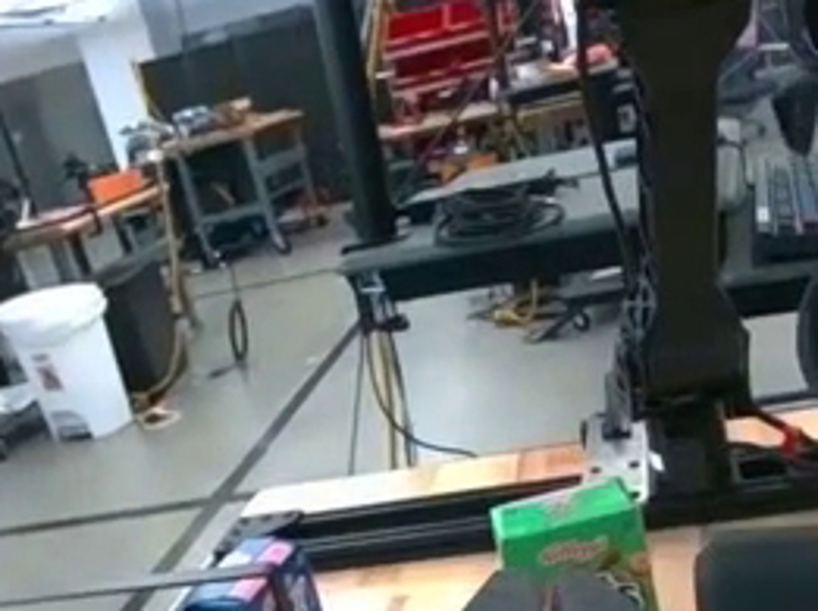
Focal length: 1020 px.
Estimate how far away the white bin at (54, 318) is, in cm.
416.8
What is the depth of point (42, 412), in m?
4.364
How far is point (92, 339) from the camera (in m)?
4.153
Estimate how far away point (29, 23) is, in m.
5.263
